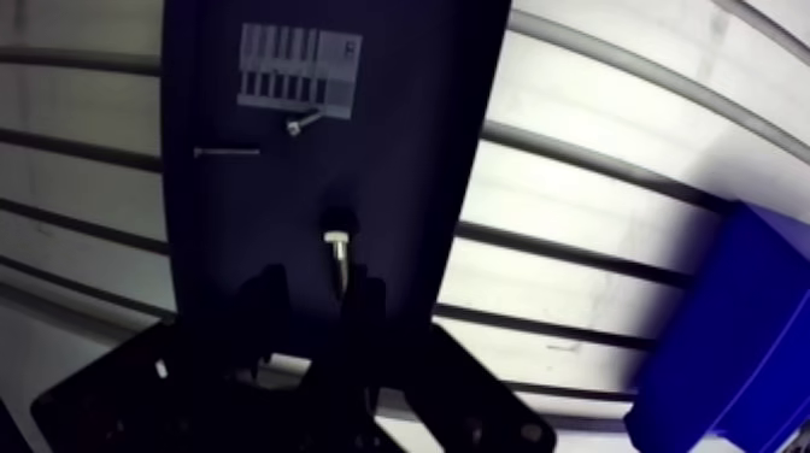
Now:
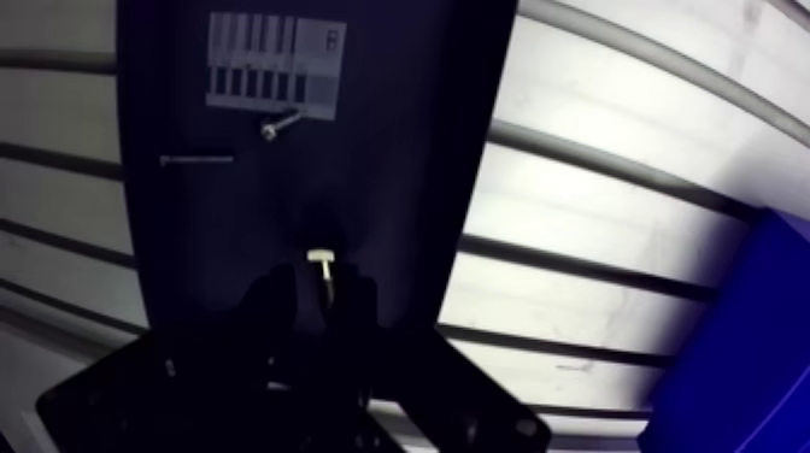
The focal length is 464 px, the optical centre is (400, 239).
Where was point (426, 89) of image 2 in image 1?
[429, 94]
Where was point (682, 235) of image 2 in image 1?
[660, 225]
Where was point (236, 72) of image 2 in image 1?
[265, 76]
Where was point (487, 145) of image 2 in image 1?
[481, 142]
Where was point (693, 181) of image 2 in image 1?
[668, 176]
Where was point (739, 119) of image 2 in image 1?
[709, 120]
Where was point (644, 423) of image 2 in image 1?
[629, 406]
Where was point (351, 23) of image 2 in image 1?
[366, 35]
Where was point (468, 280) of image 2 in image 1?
[465, 263]
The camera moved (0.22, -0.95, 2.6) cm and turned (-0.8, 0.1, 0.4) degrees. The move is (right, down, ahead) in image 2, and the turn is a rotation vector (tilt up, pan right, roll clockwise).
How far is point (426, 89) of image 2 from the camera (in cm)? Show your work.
Same point in image 1: (429, 94)
Lens distortion: small
Corrected for the turn = (429, 94) rotated by (0.8, -0.1, -0.4) degrees = (427, 87)
Parallax in y = 87 - 89 = -2 px, too small to triangulate
Depth ≈ 15.6 cm
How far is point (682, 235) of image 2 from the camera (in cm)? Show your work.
Same point in image 1: (660, 225)
Lens distortion: too large to triangulate
Depth ≈ 18.8 cm
